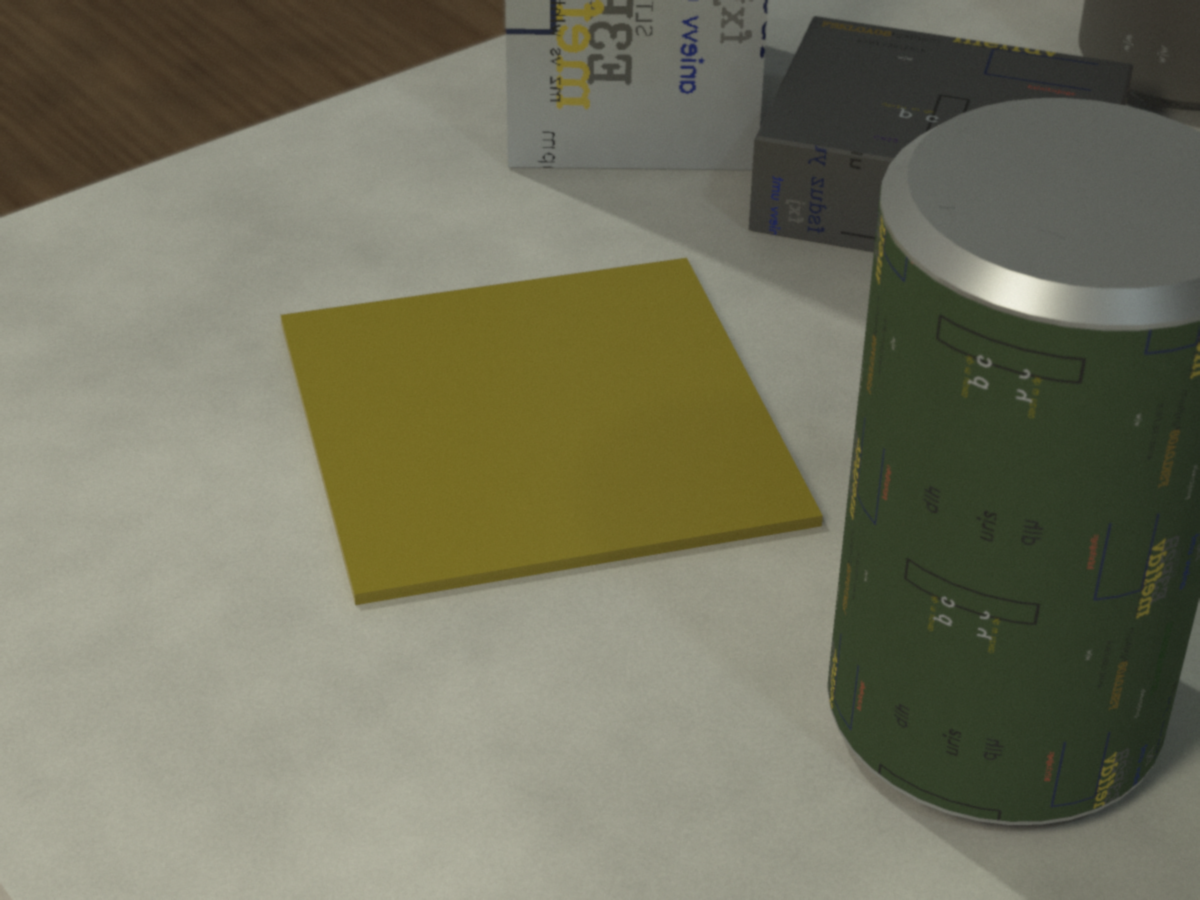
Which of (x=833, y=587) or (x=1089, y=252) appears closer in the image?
(x=1089, y=252)

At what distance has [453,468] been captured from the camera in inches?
19.34

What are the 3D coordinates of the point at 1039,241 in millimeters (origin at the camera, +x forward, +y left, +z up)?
(350, -69, 33)

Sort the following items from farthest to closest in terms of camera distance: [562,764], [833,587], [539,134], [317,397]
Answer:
[539,134] > [317,397] > [833,587] > [562,764]

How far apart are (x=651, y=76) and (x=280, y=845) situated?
24.9cm

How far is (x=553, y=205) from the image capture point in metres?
0.58

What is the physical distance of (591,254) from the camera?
0.56m

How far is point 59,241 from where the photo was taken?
1.853 feet

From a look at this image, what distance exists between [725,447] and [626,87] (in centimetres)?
12.6

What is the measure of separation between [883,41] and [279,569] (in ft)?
0.76

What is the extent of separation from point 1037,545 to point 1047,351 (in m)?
0.04

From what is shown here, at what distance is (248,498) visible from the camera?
487 mm

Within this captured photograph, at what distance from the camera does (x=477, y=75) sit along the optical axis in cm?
63.4

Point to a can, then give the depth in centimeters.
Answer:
(1025, 462), 35.8 centimeters

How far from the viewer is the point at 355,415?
1.658 ft

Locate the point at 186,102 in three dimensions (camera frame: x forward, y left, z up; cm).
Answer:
(189.0, 35.3, 29.6)

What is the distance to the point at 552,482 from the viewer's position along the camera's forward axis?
1.600ft

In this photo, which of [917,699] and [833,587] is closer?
[917,699]
